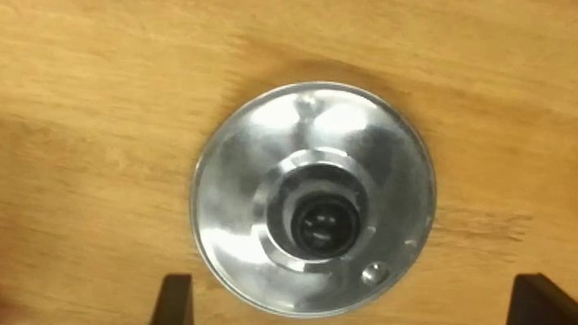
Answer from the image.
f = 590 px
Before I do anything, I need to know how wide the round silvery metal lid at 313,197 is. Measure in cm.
around 9.5 cm
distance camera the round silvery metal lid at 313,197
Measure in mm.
around 227 mm
